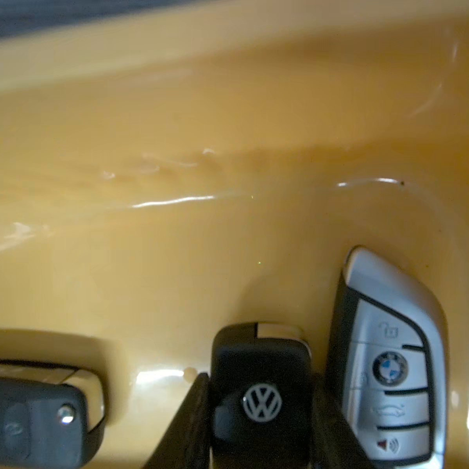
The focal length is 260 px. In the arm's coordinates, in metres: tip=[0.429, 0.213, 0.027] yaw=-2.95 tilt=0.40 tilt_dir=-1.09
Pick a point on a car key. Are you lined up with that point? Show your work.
Car key: at (263, 357)
Where the gripper would land: (269, 385)
Gap right in the picture: about 0.001 m
Gap up in the picture: about 0.019 m
Picture right, in the arm's axes = (cos(yaw), sin(yaw)) = (cos(-2.95), sin(-2.95)) = (-0.982, -0.190)
Picture up, in the arm's axes = (-sin(yaw), cos(yaw)) = (0.190, -0.982)
Move = gap right * picture right + gap up * picture up = 0.001 * (-0.982, -0.190) + 0.019 * (0.190, -0.982) = (0.003, -0.019) m
New position = tip + move = (0.429, 0.213) + (0.003, -0.019) = (0.432, 0.194) m
Distance to move = sqrt(0.003^2 + (-0.019)^2) = 0.019 m
Lined up (within 0.02 m)? 0.019 < 0.02, so yes
